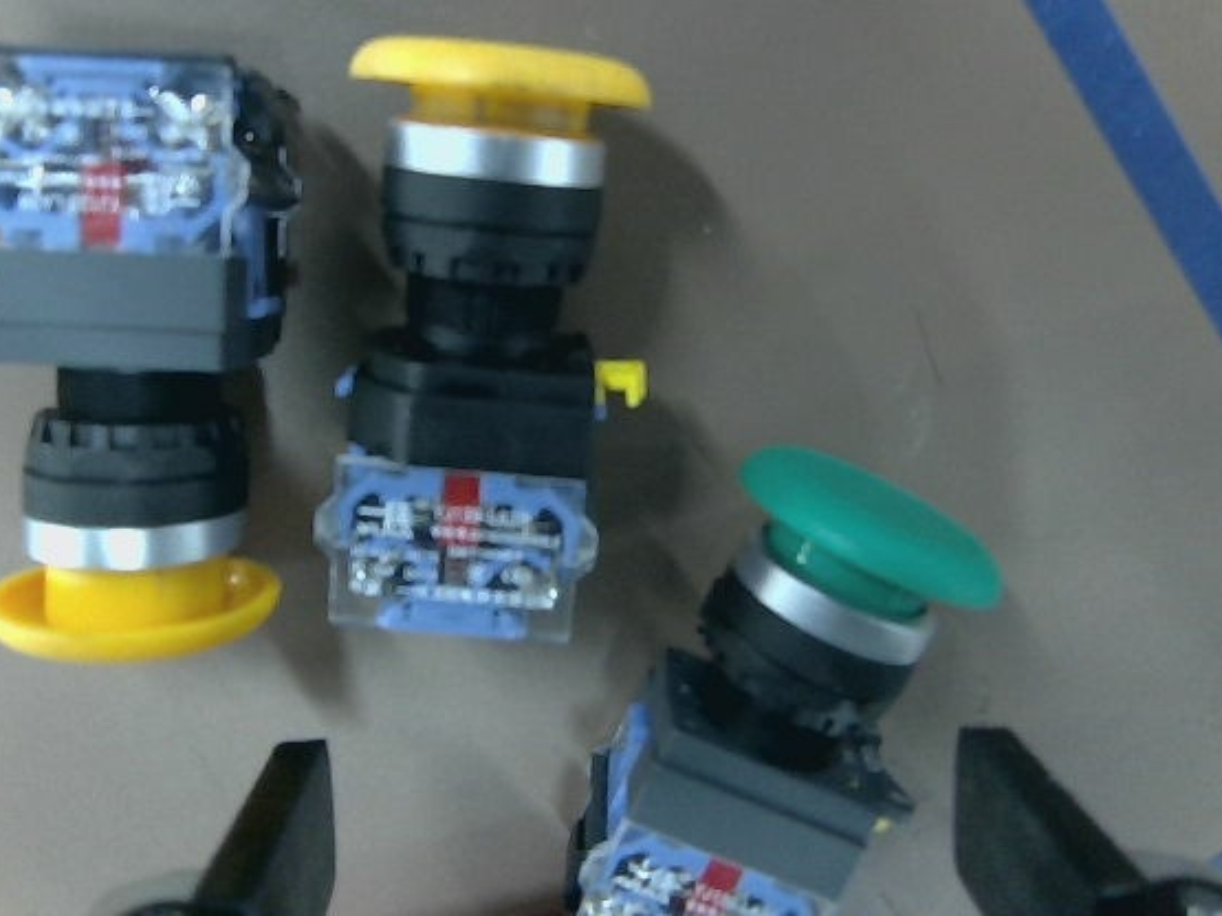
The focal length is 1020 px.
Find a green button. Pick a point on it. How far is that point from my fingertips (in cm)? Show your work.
Where the fingertips would meet: pixel (635, 757), depth ≈ 16.0 cm
Green button: pixel (846, 531), depth ≈ 12.9 cm
Ahead = object depth - fingertip depth = 12.9 - 16.0 = -3.1 cm
Right of the fingertips ≈ 2.4 cm
Down from the fingertips ≈ -4.0 cm
Straight-line distance = √(ahead² + right² + down²) = √((-3.1)² + 2.4² + (-4.0)²) = 5.6 cm
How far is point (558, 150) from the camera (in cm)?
12.5
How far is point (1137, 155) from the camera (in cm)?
15.6
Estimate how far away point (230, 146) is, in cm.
12.7
